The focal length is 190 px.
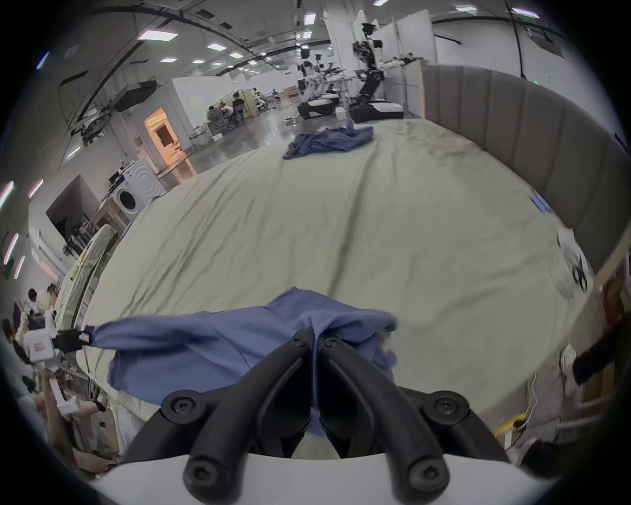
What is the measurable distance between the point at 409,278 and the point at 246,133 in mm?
5262

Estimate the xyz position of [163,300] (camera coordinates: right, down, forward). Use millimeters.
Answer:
(-353, 110, 334)

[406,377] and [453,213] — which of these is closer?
[406,377]

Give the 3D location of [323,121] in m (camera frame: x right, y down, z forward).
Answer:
(0.146, -2.413, 2.886)

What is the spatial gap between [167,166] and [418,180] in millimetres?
8295

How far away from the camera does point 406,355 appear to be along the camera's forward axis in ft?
0.63

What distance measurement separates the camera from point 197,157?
13.364 feet

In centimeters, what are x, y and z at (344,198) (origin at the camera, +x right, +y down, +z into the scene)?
(6.7, -12.4, 41.0)

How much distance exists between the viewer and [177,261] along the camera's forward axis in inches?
16.08

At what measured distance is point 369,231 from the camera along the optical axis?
333 mm

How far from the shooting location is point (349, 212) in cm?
37.6

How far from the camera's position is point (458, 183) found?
368mm

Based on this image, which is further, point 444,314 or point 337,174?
point 337,174

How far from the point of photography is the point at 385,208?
0.36 m

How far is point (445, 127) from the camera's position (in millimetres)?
631

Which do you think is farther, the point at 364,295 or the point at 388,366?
the point at 364,295

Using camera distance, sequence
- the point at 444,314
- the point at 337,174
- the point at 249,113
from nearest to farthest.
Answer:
the point at 444,314 < the point at 337,174 < the point at 249,113

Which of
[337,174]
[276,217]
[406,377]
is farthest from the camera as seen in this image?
[337,174]

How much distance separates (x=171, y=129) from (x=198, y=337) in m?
8.25

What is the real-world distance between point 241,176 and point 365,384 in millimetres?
762

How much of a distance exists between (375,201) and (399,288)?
0.21 meters

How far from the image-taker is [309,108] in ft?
9.87

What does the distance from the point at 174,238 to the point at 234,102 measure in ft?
23.45
